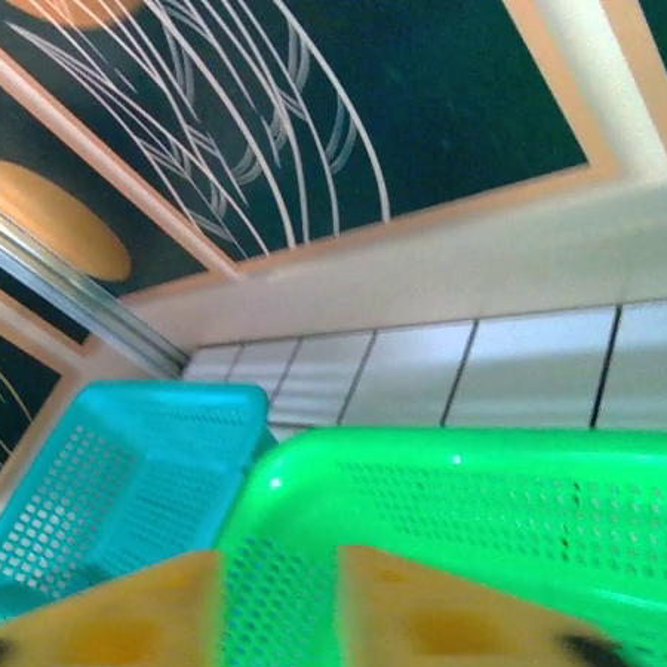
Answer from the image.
<question>If you cut the picture in two and binned the half without the part of the green basket at [608, 526], which half, right or left, did you bin?</question>
<answer>left</answer>
<question>Which half of a non-mirrored copy of this photo contains the part of the green basket at [608, 526], left or right?</question>
<answer>right</answer>
